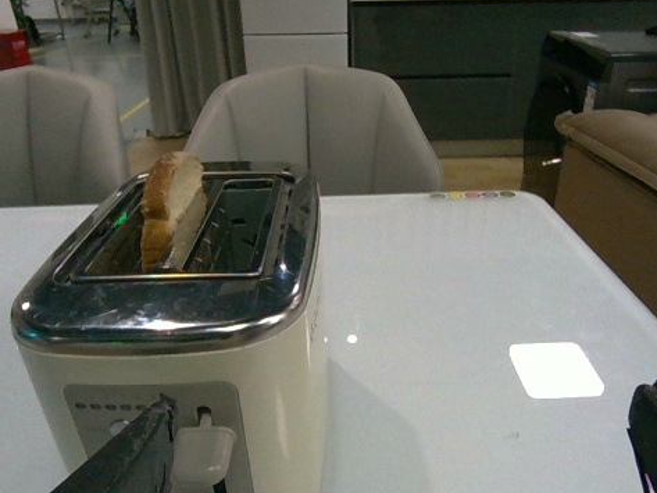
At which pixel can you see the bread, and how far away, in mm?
[171,207], 334 mm

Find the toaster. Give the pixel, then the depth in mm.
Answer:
[165, 357], 244 mm

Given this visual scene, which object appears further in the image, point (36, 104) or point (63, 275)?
point (36, 104)

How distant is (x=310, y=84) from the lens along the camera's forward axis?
105.9cm

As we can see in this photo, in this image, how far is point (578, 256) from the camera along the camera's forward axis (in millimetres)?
697

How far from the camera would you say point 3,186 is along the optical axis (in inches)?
42.80

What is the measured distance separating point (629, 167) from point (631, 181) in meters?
0.035

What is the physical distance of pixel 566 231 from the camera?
75.7 centimetres

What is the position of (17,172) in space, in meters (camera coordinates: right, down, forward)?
(-0.603, -0.142, 1.081)

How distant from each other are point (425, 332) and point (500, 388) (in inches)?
3.99

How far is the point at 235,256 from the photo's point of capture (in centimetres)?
42.7

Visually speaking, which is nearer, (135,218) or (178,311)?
(178,311)

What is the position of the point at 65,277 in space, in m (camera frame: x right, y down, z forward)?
(-0.137, 0.016, 0.289)

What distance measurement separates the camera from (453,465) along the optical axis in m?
0.407

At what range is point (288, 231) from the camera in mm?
337

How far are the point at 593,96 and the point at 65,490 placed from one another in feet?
6.536

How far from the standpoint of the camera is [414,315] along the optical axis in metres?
0.585

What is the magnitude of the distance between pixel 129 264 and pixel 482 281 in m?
0.435

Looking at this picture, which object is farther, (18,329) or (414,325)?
(414,325)
